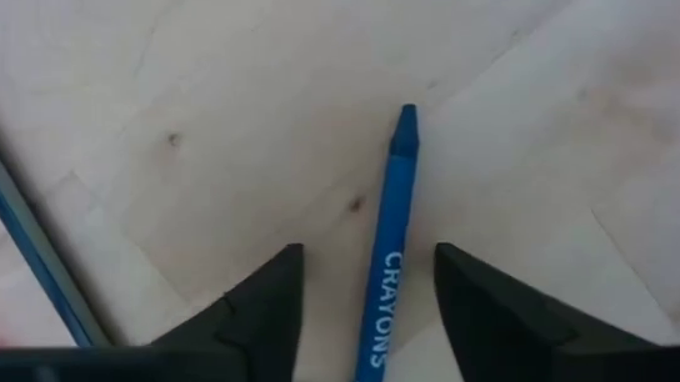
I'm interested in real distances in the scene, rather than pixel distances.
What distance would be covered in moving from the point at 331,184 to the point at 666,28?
0.09 m

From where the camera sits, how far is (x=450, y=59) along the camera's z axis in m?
0.10

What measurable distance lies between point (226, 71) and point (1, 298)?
0.08 meters

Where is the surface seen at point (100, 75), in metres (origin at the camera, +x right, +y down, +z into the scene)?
(-0.056, -0.027, 0.093)

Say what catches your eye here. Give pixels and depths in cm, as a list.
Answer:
- blue pencil [6,217]: 9.5 cm
- blue crayon [396,204]: 9.7 cm

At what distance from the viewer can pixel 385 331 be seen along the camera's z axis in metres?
0.10

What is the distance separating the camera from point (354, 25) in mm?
93

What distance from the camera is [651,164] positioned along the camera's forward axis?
0.10 metres

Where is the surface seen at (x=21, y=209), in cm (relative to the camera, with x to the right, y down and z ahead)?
(-7.7, 0.4, 9.6)

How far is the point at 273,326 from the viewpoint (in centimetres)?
7.2

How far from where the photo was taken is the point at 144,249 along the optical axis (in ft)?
0.33

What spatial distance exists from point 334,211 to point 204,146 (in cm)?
3.5

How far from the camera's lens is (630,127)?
9.9 cm

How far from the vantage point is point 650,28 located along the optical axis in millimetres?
95

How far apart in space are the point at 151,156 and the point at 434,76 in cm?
7.0
